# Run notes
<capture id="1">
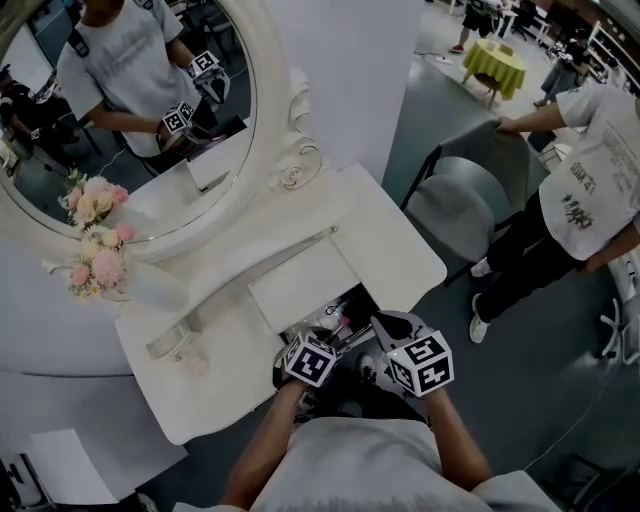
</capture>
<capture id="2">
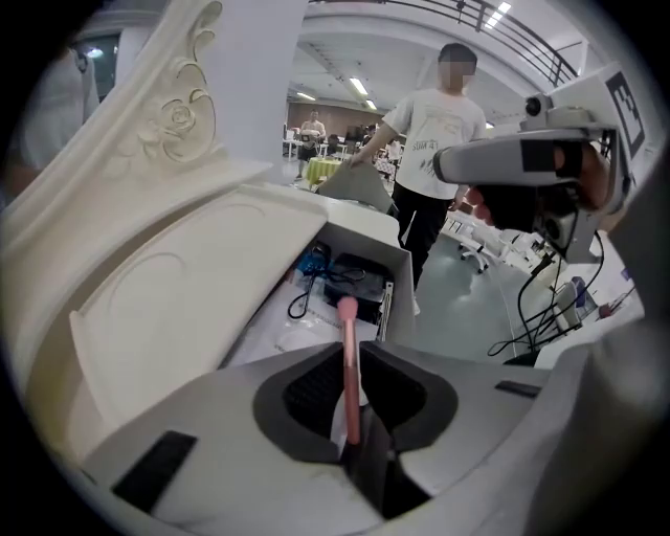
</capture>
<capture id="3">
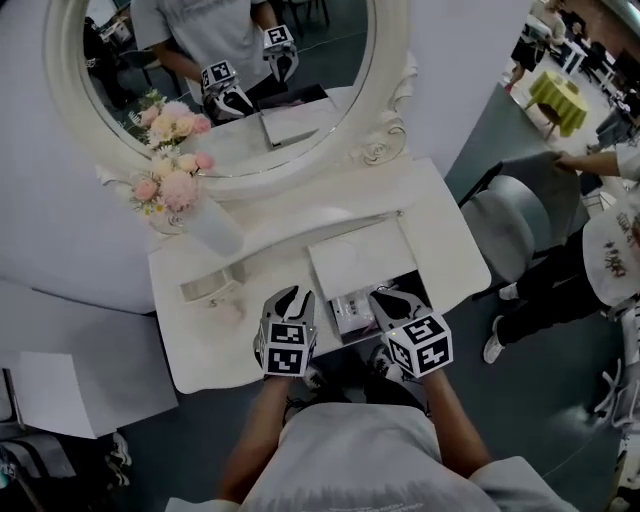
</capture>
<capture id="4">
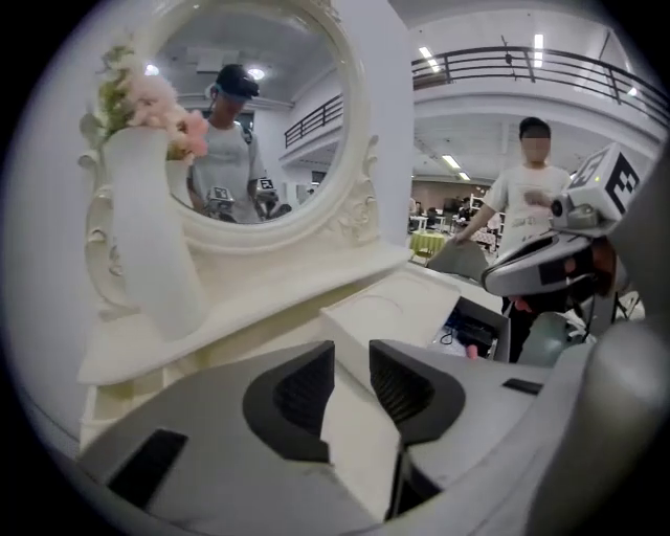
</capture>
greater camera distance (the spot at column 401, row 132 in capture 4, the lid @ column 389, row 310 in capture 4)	The spot at column 401, row 132 in capture 4.
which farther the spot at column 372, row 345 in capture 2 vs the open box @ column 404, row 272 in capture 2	The open box @ column 404, row 272 in capture 2.
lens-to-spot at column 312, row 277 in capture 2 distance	173 mm.
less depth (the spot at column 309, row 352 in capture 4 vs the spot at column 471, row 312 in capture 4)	The spot at column 309, row 352 in capture 4.
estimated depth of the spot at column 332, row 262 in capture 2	194 mm.
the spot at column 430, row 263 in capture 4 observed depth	958 mm.
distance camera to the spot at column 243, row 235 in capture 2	129 mm.
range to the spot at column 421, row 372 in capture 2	65 mm.
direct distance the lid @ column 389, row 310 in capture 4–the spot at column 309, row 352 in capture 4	174 mm.
